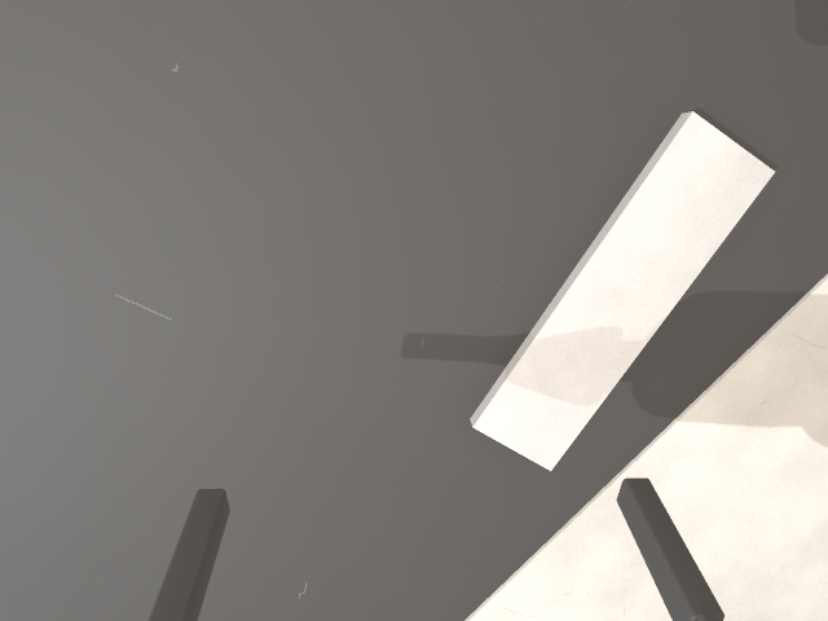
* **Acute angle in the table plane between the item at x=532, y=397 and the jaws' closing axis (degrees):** 59 degrees
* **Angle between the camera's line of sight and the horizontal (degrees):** 75 degrees
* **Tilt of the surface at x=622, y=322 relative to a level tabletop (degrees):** 0 degrees
